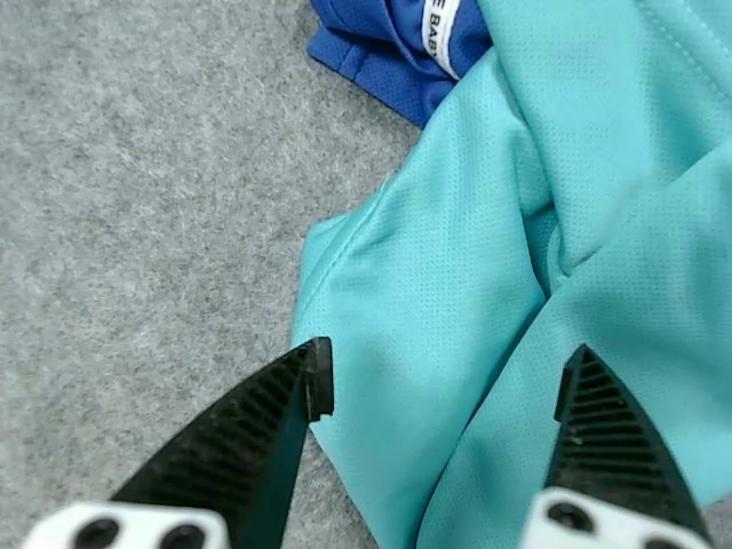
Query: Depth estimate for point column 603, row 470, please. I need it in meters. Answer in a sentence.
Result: In this image, the depth of point column 603, row 470 is roughly 0.085 metres.
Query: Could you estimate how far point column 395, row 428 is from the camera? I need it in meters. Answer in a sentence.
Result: Point column 395, row 428 appears at a camera distance of 0.149 metres.
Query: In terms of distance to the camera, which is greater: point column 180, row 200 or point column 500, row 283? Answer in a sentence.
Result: Of point column 180, row 200 and point column 500, row 283, the one with the larger depth is point column 180, row 200.
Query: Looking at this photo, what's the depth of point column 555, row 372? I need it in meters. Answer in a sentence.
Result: Relative to the camera, point column 555, row 372 sits at a depth of 0.144 metres.
